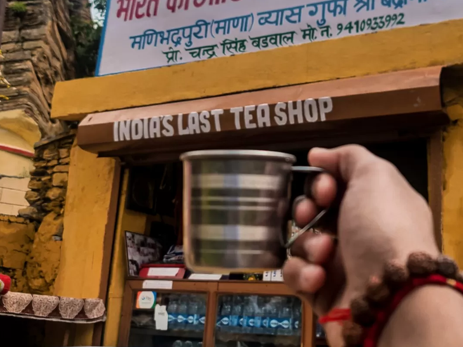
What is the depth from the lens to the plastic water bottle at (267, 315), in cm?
438.7
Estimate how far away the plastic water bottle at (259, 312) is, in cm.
439.8
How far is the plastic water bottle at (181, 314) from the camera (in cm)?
457.4
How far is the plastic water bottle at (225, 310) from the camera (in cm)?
447.7
